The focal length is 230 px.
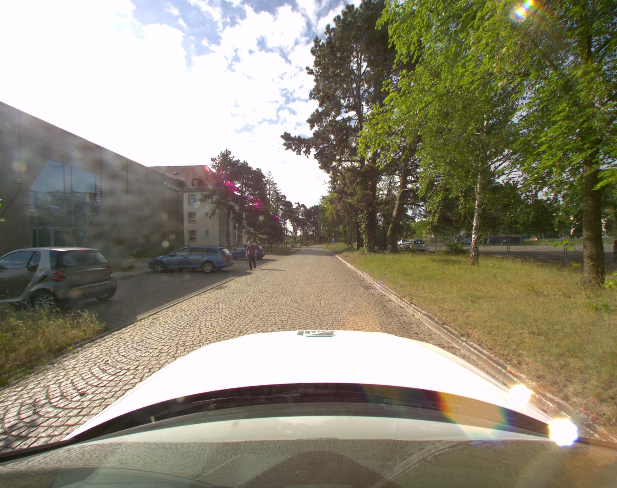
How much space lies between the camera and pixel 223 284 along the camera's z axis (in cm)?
942

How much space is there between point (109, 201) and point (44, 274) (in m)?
20.6

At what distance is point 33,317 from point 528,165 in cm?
931

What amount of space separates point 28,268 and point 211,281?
511 cm

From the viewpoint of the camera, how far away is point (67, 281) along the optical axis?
18.1 ft

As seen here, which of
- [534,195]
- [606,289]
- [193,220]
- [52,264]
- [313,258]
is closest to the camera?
[606,289]

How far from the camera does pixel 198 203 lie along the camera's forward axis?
44782 mm

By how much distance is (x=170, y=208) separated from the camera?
30223 millimetres

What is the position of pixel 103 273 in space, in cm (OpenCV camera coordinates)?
(-579, 83, 639)

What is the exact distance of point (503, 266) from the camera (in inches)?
350

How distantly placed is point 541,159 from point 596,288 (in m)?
2.79

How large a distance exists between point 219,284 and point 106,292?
11.5 ft

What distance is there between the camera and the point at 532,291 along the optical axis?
5.06 metres

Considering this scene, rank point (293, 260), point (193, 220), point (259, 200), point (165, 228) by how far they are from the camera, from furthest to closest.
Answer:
point (193, 220) → point (259, 200) → point (165, 228) → point (293, 260)

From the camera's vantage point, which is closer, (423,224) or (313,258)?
(313,258)

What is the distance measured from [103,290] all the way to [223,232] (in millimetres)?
42316

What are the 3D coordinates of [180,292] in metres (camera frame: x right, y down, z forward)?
(-4.49, 1.66, 7.80)

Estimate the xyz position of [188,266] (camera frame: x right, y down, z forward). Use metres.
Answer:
(-6.77, 1.28, 12.58)

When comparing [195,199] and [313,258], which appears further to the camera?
[195,199]

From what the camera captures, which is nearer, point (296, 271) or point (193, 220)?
point (296, 271)

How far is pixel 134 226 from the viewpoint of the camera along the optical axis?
78.7ft

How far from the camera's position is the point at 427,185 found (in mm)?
10594

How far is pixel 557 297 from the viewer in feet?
15.0
